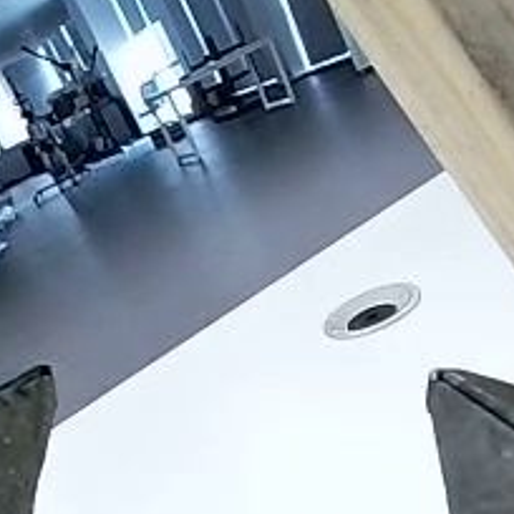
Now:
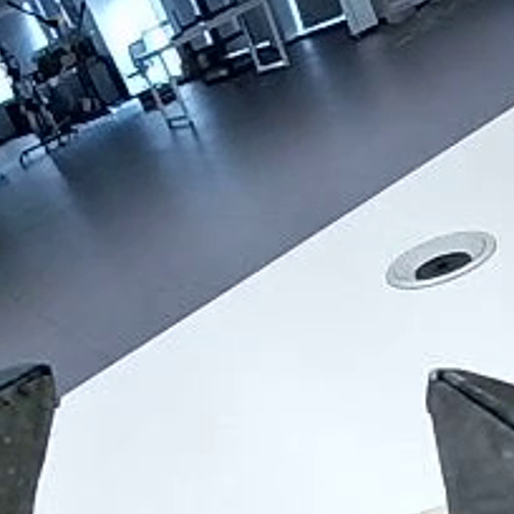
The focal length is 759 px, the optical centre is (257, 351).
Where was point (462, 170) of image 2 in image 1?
[413, 220]
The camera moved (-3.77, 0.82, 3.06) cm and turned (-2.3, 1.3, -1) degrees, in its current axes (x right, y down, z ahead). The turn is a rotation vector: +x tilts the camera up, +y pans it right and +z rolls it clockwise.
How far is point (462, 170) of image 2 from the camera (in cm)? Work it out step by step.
Match in image 1: (413, 220)
Lens distortion: small
Corrected for the turn = (413, 220) rotated by (2.3, -1.3, 1) degrees = (399, 192)
Shift in x = 399 - 462 = -63 px
Pixels from centre = 399 - 257 = 142 px
Depth = (focal length · move right - pixels from centre · move ahead) / shift = (759 · (-3.77) - 142 · 3.06) / (-63) = (-2861.43 - 434.52) / (-63) = -3295.95 / (-63) = 52.3 cm
